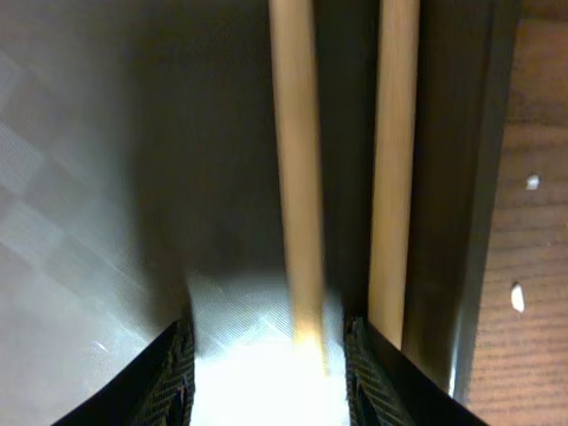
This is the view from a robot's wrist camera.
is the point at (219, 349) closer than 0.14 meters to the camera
yes
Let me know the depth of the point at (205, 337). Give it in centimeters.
9.8
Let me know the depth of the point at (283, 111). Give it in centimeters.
7.8
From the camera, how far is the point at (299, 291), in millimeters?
90
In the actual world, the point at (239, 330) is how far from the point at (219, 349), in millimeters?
8
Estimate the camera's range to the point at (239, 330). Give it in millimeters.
98
